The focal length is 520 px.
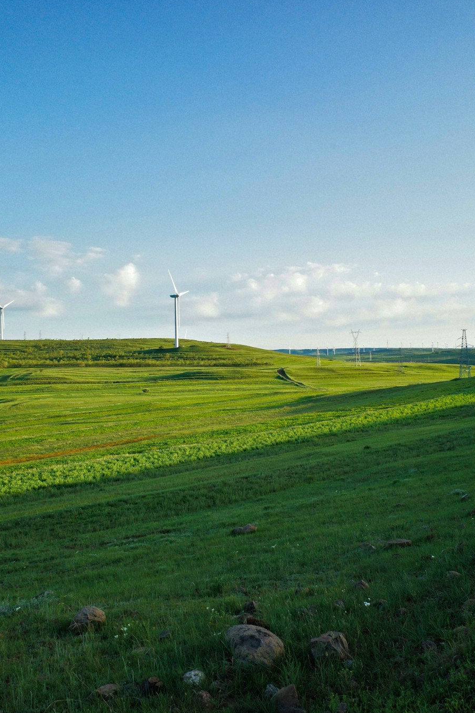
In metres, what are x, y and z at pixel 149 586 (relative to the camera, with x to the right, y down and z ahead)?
(-2.08, 5.49, 12.29)

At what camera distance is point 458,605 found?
7.76 metres

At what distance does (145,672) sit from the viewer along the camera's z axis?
23.4 feet

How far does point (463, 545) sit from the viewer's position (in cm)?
1043

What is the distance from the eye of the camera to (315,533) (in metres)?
15.5

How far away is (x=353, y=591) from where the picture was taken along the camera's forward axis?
30.3ft

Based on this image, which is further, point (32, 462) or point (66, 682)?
point (32, 462)

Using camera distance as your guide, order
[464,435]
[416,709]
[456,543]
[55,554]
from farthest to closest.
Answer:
[464,435], [55,554], [456,543], [416,709]

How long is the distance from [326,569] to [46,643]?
600 cm

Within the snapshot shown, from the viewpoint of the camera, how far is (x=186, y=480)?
28649 millimetres

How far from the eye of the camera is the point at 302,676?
6.54 meters

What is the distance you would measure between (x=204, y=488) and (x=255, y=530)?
342 inches

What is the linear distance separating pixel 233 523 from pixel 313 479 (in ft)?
25.0

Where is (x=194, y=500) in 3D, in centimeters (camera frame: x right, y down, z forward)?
(-195, 666, 2374)

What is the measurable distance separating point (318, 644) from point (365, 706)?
116cm

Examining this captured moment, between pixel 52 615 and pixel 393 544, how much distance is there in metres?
7.74

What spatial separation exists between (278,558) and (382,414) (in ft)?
134

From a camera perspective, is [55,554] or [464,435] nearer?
[55,554]

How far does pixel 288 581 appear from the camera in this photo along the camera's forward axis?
36.8ft

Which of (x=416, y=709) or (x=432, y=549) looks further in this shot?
(x=432, y=549)

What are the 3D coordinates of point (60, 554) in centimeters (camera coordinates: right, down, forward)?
(-599, 673, 1745)

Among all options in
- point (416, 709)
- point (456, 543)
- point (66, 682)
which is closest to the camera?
point (416, 709)

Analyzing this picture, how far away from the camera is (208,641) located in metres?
7.72
